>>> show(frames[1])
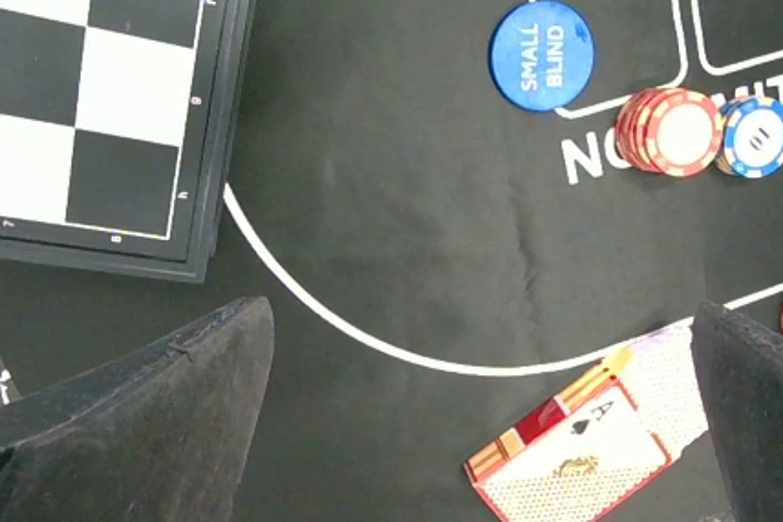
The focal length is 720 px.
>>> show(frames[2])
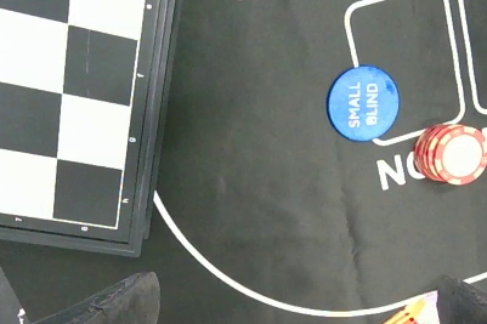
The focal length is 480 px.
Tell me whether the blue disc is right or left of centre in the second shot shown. Right.
